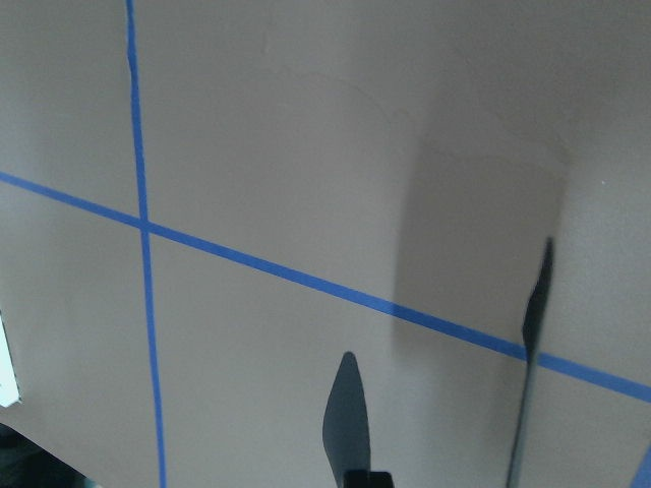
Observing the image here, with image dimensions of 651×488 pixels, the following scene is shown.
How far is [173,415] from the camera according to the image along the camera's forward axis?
519 mm

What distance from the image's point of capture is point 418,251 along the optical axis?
324mm

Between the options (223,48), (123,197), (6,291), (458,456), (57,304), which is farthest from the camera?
(6,291)

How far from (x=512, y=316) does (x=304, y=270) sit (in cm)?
15.5

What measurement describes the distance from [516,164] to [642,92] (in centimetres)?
7.0

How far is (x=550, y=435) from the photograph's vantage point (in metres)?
0.328

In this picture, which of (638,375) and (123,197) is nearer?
(638,375)

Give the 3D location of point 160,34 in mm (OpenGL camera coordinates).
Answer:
(-126, 159, -358)

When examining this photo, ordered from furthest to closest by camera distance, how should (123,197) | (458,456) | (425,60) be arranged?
(123,197) > (458,456) > (425,60)

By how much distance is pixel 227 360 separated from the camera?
44.9cm

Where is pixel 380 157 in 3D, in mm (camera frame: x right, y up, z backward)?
(37, 57, -313)

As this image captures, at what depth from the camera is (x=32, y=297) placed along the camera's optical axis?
570 mm

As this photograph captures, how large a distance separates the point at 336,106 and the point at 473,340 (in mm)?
186

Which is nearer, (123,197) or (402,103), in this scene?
(402,103)

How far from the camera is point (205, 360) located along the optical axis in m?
0.462

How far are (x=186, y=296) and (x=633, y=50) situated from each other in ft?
1.261

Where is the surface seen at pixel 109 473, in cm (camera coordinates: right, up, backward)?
(-29.4, -31.4, -63.6)

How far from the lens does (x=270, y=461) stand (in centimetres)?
46.6

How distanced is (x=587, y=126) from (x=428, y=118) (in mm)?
88

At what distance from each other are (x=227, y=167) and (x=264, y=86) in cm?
7.3

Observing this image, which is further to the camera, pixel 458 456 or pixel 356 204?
pixel 458 456

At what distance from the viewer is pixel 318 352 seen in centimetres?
39.3

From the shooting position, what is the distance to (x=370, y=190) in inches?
12.77
